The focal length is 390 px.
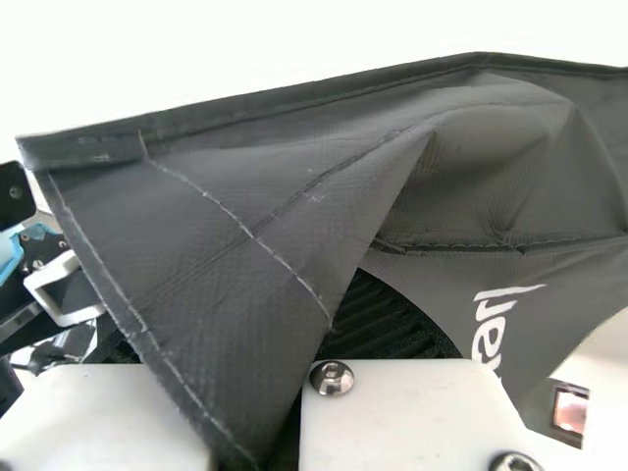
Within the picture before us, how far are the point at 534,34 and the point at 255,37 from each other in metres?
0.38

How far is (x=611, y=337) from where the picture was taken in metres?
0.39

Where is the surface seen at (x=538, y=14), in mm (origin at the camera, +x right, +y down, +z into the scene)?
(251, -248, 428)

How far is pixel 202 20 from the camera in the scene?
0.58 metres

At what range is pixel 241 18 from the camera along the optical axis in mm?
568

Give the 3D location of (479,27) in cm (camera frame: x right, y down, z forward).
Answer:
(20.1, -25.3, 46.5)

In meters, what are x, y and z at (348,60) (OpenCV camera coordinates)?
(0.050, -0.254, 0.557)

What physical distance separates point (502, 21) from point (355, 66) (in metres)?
0.20

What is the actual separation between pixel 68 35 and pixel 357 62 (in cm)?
49.0

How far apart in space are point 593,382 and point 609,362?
0.086ft

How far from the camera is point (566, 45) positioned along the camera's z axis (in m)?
0.45

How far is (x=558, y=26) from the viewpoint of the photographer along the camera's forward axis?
0.43 meters

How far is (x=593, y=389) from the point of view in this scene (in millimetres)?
391

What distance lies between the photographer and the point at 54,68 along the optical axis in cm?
66.8

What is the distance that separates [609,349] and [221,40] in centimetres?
64.7

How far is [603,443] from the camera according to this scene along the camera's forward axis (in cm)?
36.7

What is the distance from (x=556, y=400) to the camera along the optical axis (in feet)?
1.36
